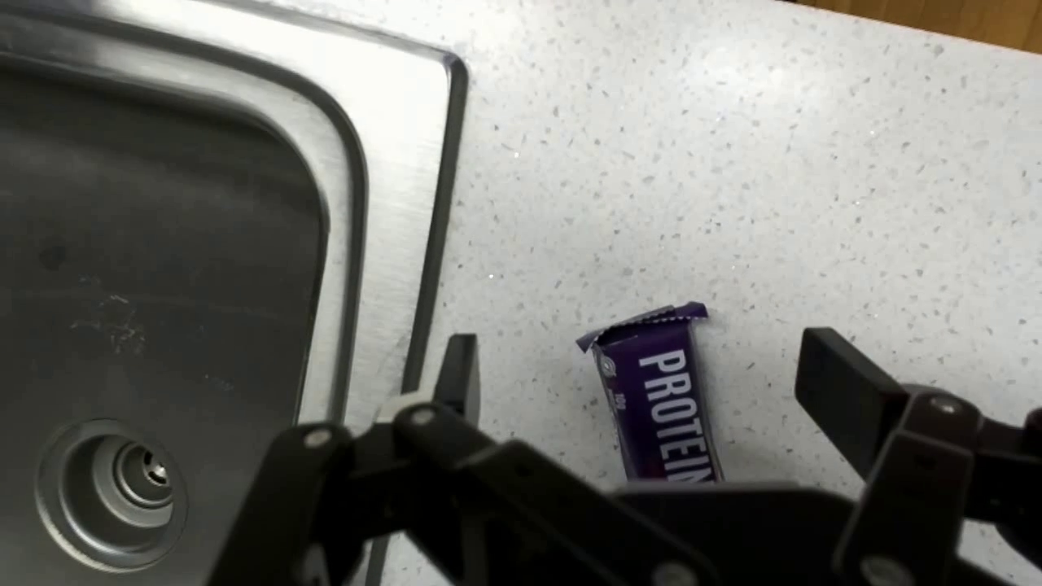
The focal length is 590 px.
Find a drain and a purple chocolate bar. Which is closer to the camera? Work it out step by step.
Drain: at (110, 487), depth ≈ 46.1 cm
Purple chocolate bar: at (641, 347), depth ≈ 22.4 cm
Comparison: 22.4 < 46.1
Closer: purple chocolate bar
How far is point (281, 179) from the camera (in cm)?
37.2
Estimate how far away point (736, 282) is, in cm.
23.4
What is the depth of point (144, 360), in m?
0.406
